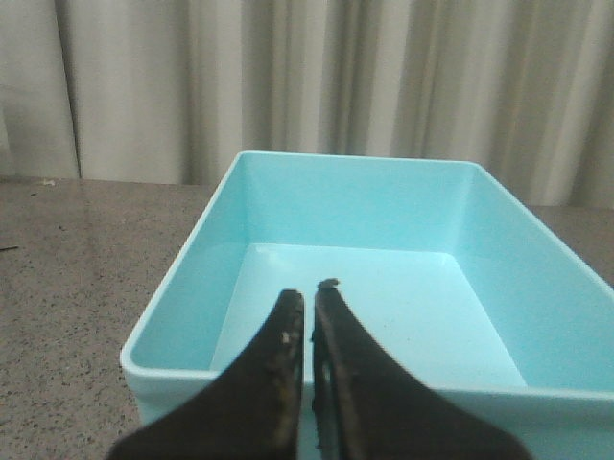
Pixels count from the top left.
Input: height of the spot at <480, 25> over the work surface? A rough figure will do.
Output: 23 cm
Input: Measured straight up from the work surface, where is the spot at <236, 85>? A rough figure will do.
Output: 14 cm
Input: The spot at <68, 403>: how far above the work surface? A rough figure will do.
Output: 0 cm
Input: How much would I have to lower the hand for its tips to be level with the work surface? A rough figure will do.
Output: 16 cm
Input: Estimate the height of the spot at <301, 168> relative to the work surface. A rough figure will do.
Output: 9 cm
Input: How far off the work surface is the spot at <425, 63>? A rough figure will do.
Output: 18 cm
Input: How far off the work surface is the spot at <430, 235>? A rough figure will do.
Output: 3 cm
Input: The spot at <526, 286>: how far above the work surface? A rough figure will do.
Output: 6 cm
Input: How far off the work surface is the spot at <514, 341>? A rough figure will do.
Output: 2 cm
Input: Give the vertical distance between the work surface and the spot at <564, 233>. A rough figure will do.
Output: 0 cm
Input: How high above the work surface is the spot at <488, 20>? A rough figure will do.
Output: 24 cm
